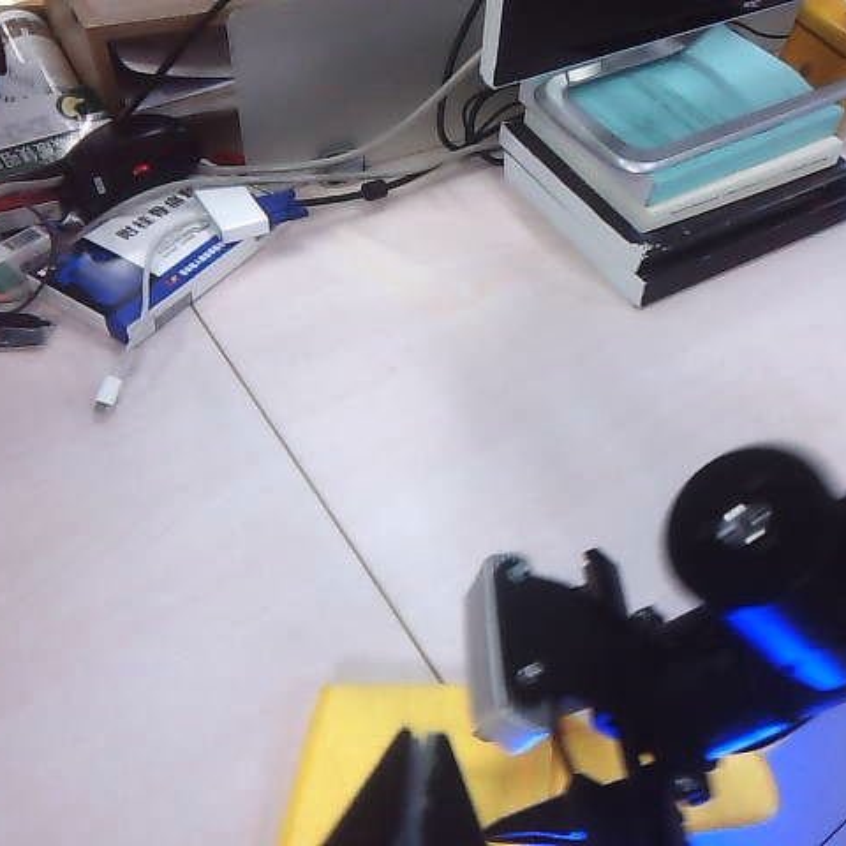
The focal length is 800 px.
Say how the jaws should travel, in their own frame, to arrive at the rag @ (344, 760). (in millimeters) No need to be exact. 73 to the left; 273 down; 213 forward
